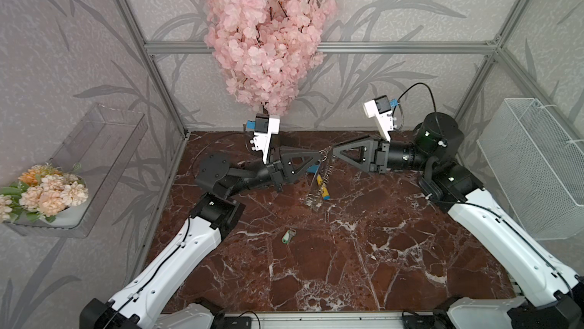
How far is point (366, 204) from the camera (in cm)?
100.2
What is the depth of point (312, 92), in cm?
113.4
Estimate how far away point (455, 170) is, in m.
0.53
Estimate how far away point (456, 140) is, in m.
0.47
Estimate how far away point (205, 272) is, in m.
0.86
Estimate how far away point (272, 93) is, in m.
0.77
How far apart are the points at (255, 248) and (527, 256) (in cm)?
70.2
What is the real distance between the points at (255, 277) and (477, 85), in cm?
103.5
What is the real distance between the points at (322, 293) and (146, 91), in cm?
90.2
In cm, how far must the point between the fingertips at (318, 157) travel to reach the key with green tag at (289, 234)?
44.4
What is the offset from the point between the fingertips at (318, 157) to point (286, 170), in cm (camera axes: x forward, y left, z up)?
-1.6, 6.5, -2.6
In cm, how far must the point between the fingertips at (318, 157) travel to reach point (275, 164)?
9.8
